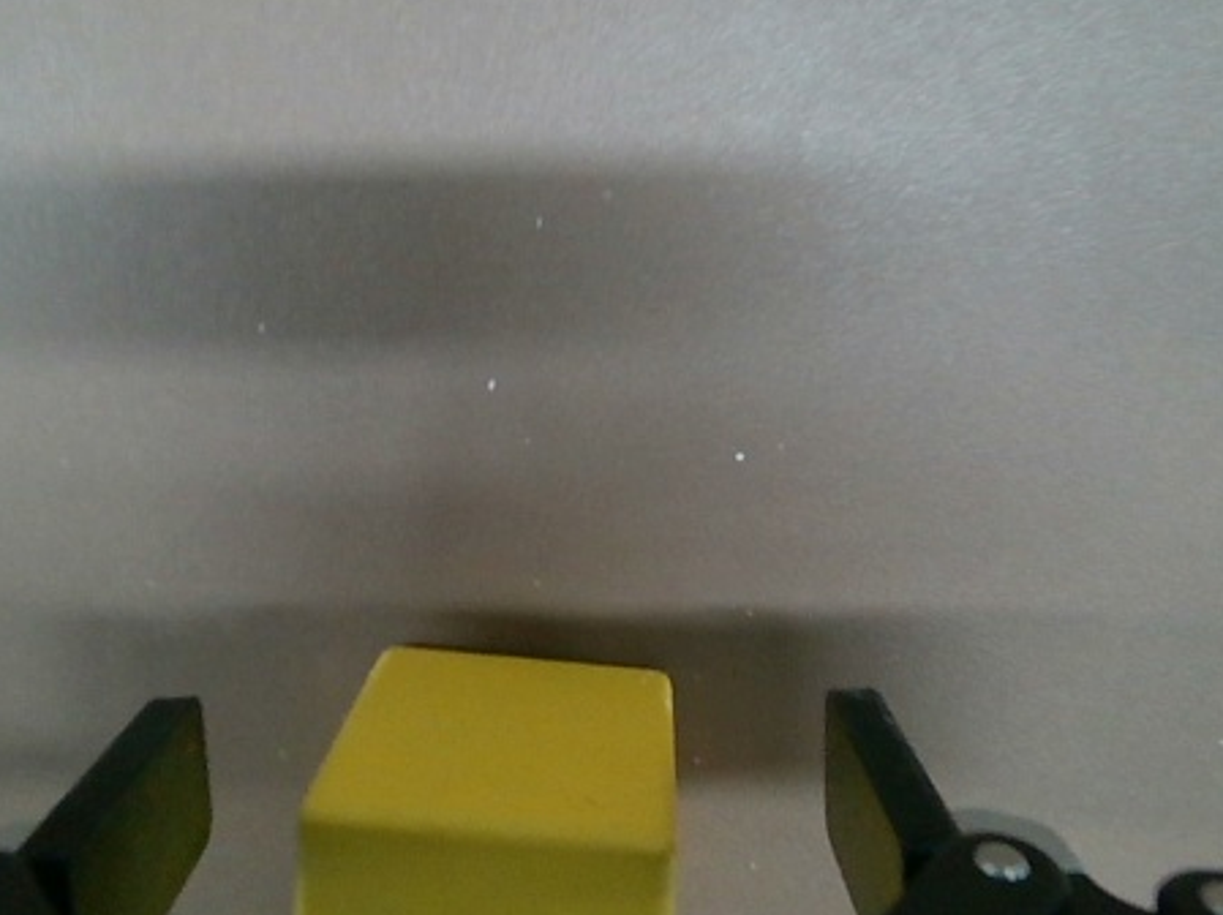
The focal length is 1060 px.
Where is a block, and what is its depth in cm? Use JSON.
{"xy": [491, 799], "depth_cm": 13.9}
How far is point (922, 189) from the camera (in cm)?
16.3
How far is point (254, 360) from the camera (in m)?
0.174
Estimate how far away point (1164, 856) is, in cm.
17.6
